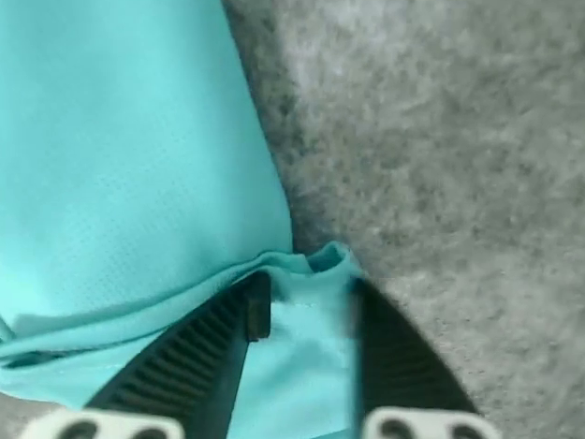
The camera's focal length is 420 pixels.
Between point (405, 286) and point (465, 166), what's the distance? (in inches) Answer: 1.7 in
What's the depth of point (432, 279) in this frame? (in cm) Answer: 12.9 cm
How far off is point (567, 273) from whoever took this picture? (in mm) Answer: 125 mm
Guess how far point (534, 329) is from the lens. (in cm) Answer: 13.9 cm
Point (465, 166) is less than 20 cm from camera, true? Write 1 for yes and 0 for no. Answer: 1
